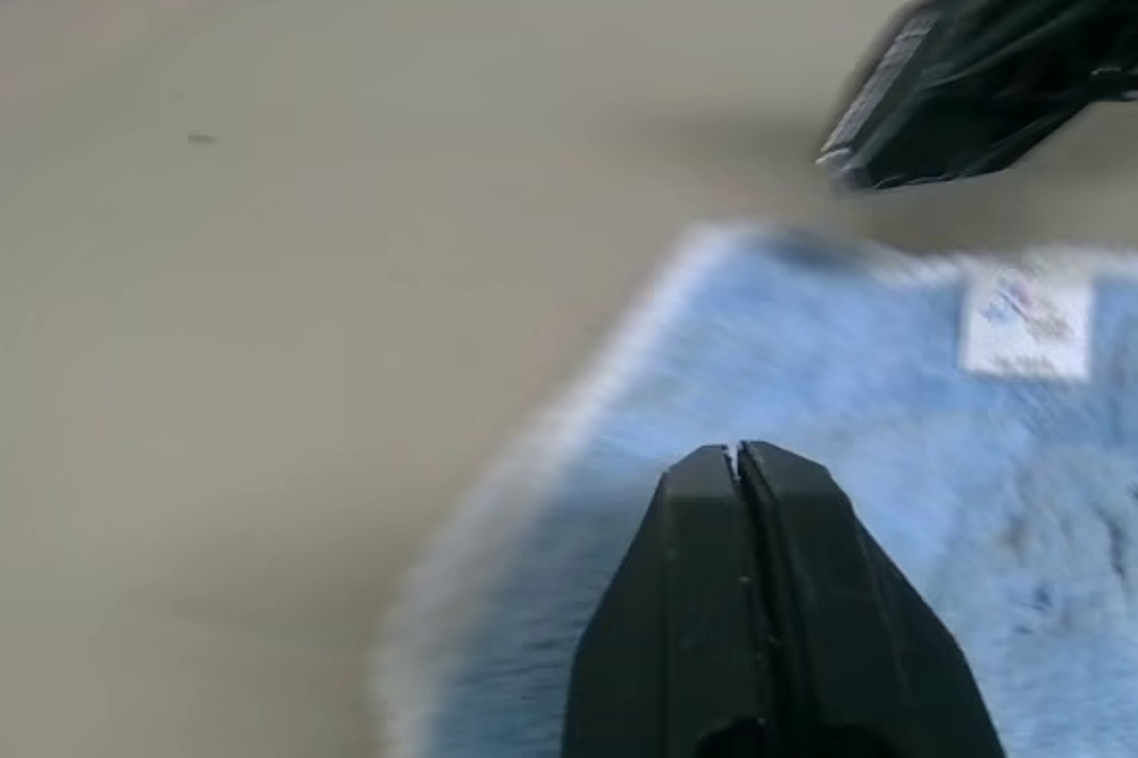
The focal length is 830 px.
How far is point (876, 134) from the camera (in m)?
0.14
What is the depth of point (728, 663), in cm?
6.2
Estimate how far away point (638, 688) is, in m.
0.06
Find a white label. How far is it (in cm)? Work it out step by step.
Pixel: (1024, 321)
Edge pixels: (962, 319), (1090, 329)
Size in the image = sqrt((1090 - 962)**2 + (329 - 319)**2) = 128 px
True size ~ 2.4 cm
Distance from the camera = focal length * true size / size in the image = 830 * 2.4 / 128 = 15.6 cm
